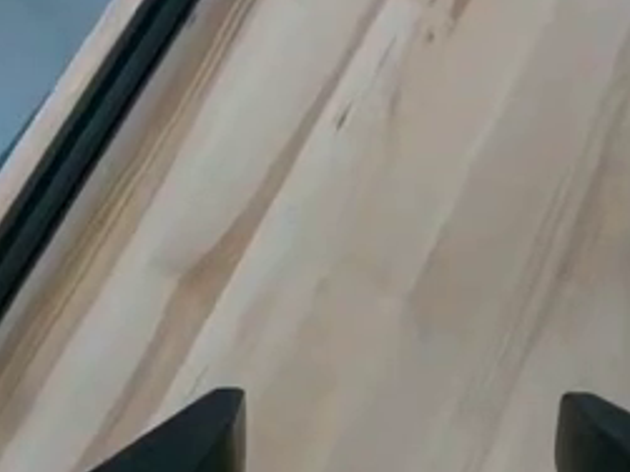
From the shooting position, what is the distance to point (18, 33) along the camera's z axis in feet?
4.893

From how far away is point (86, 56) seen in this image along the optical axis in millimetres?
473

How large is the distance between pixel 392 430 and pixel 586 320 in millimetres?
118

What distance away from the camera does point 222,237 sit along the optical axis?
1.453ft

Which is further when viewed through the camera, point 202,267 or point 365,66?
point 365,66

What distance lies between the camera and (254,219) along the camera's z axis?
17.55 inches

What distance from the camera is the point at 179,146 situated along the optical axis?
1.510 feet

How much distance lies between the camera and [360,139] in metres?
0.460

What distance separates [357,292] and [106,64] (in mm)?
185

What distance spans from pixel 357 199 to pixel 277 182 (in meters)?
0.045

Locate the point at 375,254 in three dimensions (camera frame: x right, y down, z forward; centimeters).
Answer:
(3.3, 1.1, 43.8)

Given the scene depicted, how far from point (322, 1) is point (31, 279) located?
23.0 cm

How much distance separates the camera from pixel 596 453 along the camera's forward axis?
8.9cm

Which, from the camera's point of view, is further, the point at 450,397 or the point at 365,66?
the point at 365,66

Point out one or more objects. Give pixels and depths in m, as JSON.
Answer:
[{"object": "black frame rail", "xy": [76, 184], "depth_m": 0.449}]

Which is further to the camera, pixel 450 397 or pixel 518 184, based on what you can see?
pixel 518 184

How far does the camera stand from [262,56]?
477mm

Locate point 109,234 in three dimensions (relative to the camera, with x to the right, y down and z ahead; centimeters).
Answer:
(-11.1, 0.0, 44.4)
